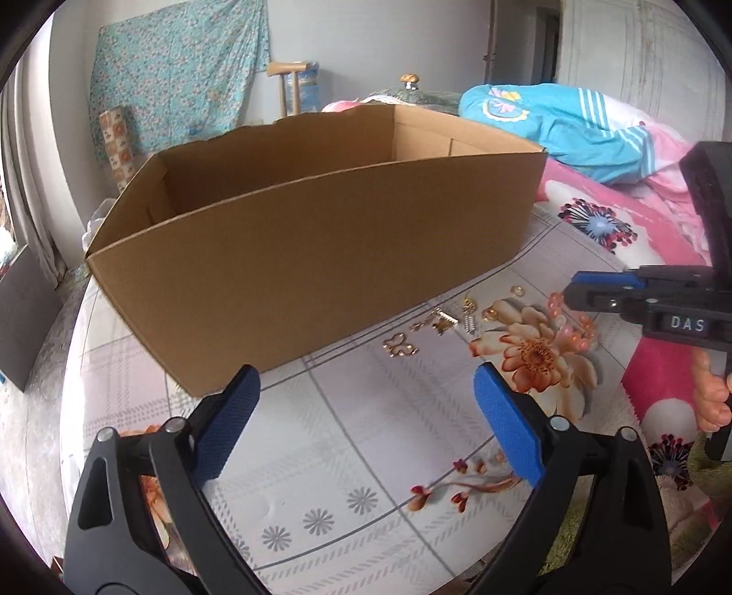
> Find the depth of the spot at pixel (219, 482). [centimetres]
Looks like 11.0 cm.
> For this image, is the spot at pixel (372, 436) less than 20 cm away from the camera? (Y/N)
Y.
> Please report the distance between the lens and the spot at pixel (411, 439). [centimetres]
About 13.6 cm.
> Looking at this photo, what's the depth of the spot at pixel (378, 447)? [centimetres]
That's 13.3 cm.
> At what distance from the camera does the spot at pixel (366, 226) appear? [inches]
The depth is 5.3 in.
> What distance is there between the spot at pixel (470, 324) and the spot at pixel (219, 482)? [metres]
Roughly 0.193 m in a straight line.
